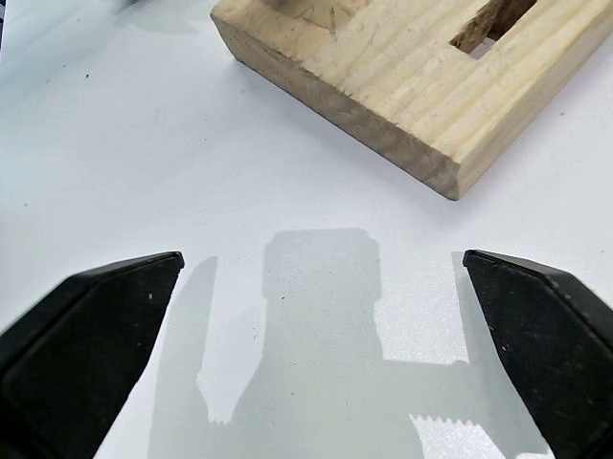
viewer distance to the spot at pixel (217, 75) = 16.7cm
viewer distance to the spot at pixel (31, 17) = 24.6cm
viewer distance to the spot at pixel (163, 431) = 11.4cm
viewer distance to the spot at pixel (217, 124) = 15.5cm
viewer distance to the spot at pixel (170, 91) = 17.3cm
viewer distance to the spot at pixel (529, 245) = 10.4cm
